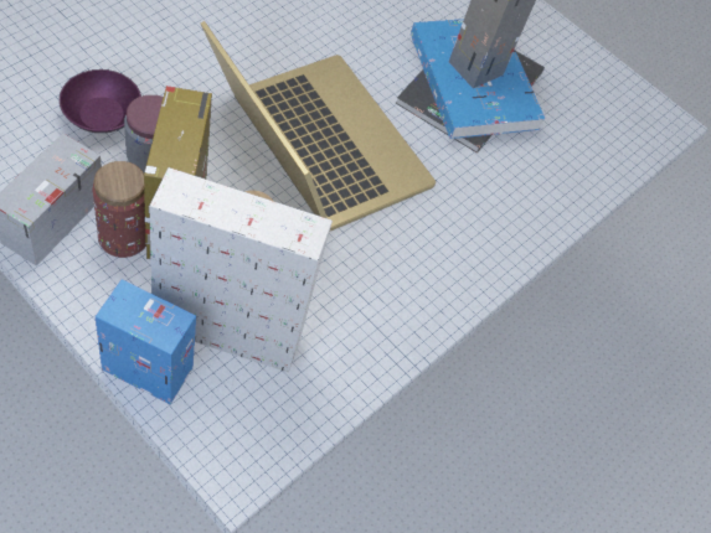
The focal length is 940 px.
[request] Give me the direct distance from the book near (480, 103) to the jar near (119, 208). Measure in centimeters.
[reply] 63
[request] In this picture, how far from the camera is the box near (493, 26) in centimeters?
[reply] 145
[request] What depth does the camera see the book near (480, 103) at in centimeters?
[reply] 154
